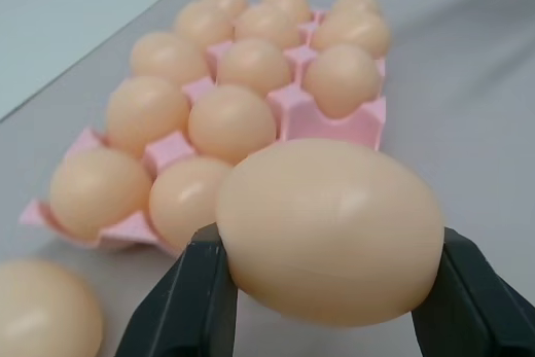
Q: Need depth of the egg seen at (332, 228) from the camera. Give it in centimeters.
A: The egg seen at (332, 228) sits about 7.3 centimeters away.
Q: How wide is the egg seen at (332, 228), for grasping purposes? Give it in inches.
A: Probably around 1.8 inches.
